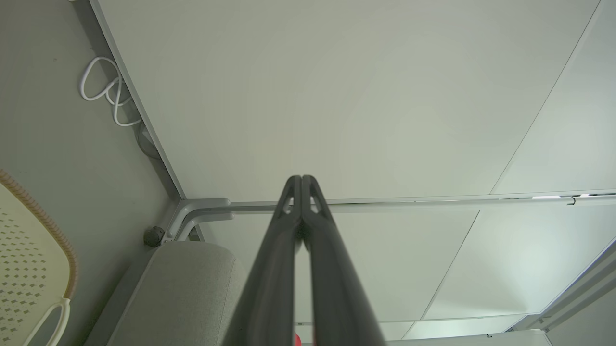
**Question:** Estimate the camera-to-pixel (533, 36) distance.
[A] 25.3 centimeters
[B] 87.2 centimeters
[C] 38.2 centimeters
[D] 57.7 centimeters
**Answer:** D

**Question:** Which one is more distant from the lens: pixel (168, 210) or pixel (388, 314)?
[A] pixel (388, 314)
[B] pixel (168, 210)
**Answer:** A

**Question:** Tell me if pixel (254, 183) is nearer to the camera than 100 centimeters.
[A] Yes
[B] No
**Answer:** A

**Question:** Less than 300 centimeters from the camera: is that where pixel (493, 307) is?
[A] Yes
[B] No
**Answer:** A

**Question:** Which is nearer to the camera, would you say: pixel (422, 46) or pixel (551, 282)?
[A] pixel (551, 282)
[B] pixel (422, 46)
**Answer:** B

